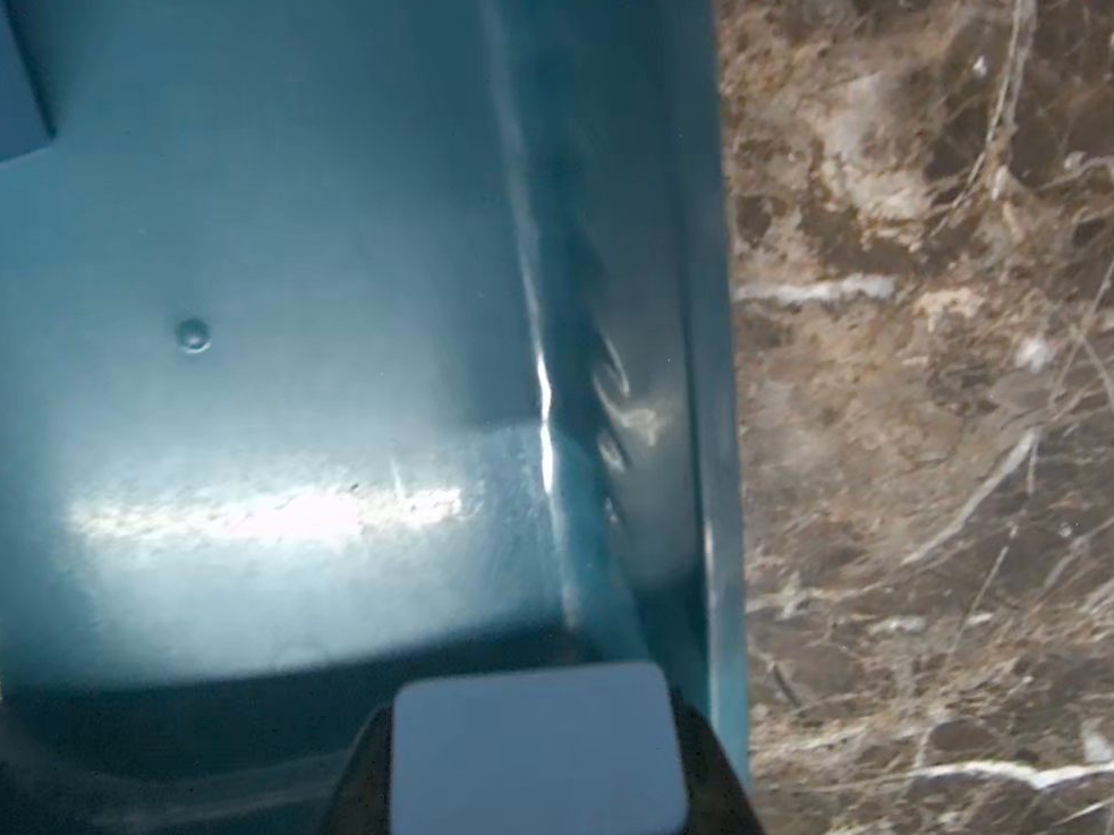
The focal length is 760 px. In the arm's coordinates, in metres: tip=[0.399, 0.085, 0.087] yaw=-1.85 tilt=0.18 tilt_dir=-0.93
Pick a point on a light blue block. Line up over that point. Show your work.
Light blue block: at (533, 759)
Spot straight below the gripper: (532, 744)
Offset right in the image: about -0.002 m
Offset up in the image: about 0.014 m
Image right, in the arm's axes = (cos(yaw), sin(yaw)) = (cos(-1.85), sin(-1.85)) = (-0.276, -0.961)
Image up, in the arm's axes = (-sin(yaw), cos(yaw)) = (0.961, -0.276)
Move = offset right * image right + offset up * image up = -0.002 * (-0.276, -0.961) + 0.014 * (0.961, -0.276) = (0.014, -0.002) m
Goal = tip + move = (0.399, 0.085) + (0.014, -0.002) = (0.413, 0.083) m
Distance to move = sqrt(0.014^2 + (-0.002)^2) = 0.014 m
Lined up already (within 0.02 m)? 0.014 < 0.02, so yes
